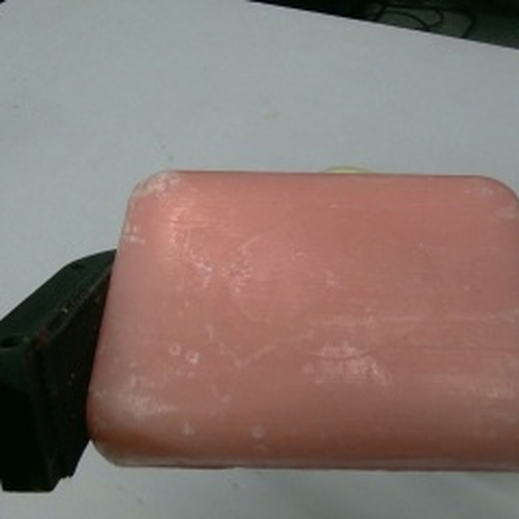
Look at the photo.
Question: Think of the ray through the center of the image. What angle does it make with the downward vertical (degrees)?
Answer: 37

